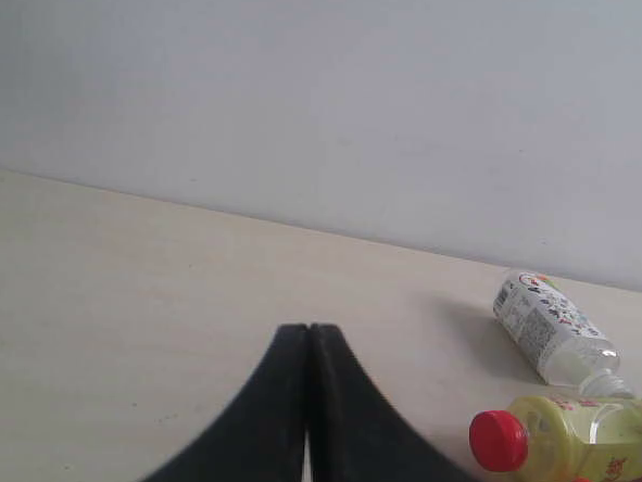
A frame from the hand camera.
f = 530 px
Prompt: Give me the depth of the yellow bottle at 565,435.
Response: 13.9 in

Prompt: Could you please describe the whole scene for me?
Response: A light, mostly empty surface stretches in front of a plain pale wall. On the right, a clear bottle with a white patterned label lies on its side, and a yellowish bottle lies in front of it, partly cut off by the edge of the photo. A dark, pointed gripper part rises from the bottom of the view.

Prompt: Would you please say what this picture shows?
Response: It shows a pale tabletop against a plain wall, with a couple of bottles lying at the right and a dark gripper part at the bottom.

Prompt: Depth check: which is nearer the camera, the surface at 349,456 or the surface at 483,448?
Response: The surface at 349,456

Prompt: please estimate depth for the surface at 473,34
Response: 24.3 in

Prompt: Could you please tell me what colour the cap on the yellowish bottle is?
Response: Bright red

